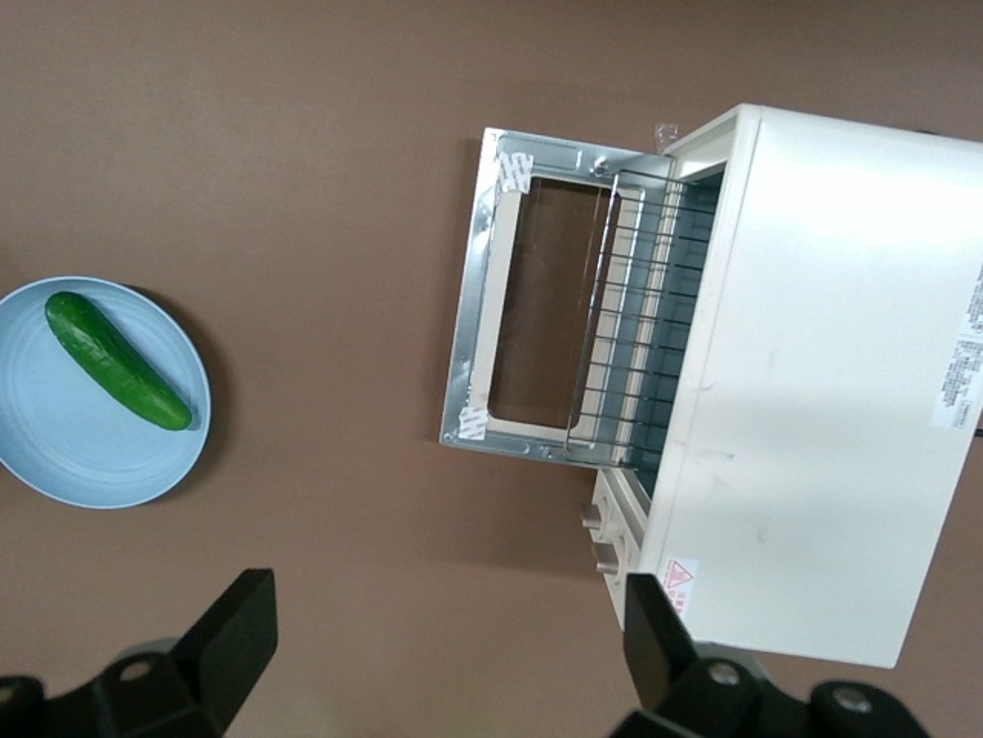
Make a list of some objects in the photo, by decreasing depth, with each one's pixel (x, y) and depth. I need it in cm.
1. light blue plate: [62, 435], 57.8 cm
2. green cucumber: [76, 322], 52.5 cm
3. metal wire rack: [656, 229], 51.8 cm
4. white toaster oven: [761, 335], 37.0 cm

